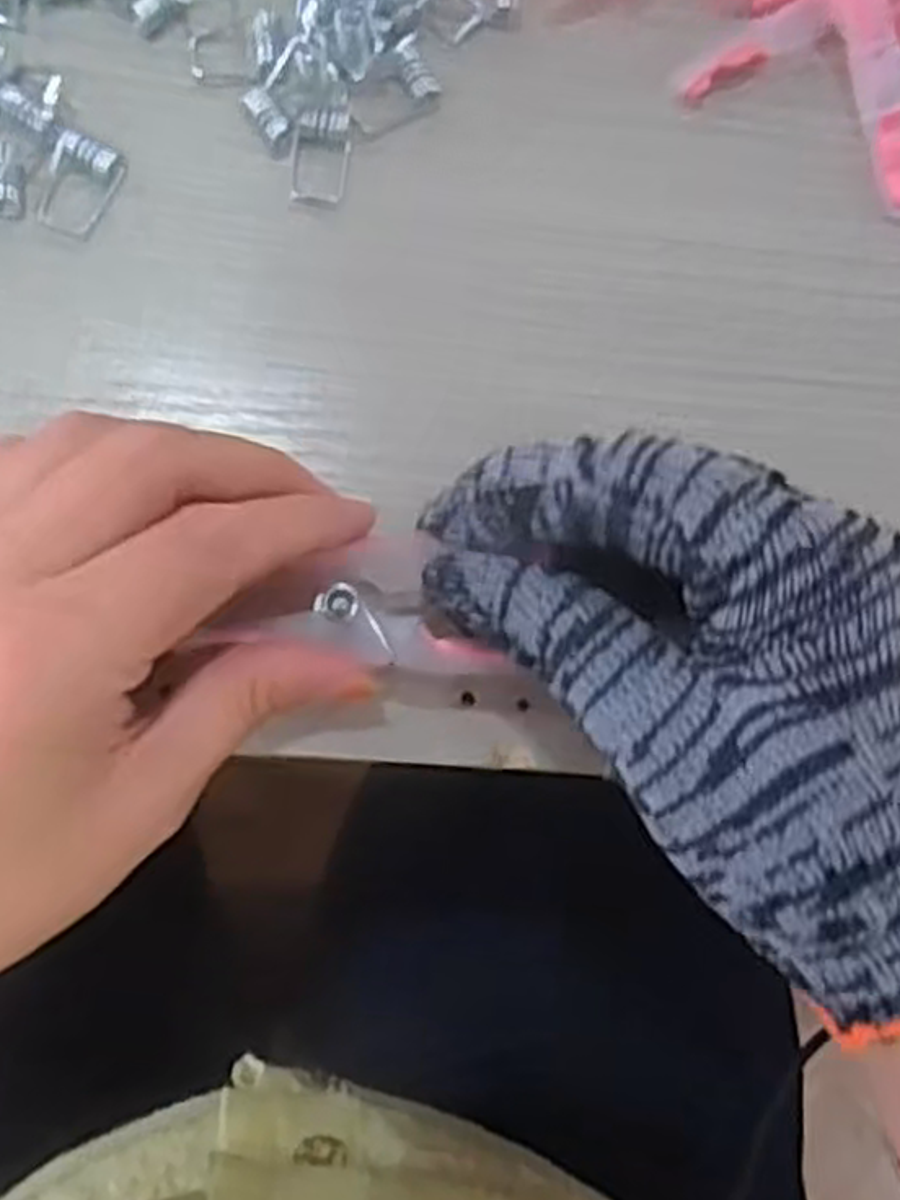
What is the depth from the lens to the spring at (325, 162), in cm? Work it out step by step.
Edge pixels: (329, 105), (314, 207)
Actual span parallel to the image plane: about 2.5 cm
Apparent span = sqrt((329 - 314)^2 + (207 - 105)^2) = 103 px
Focal length: about 1180 px
Distance = focal length * actual span / apparent span = 1180 * 2.5 / 103 = 28.6 cm
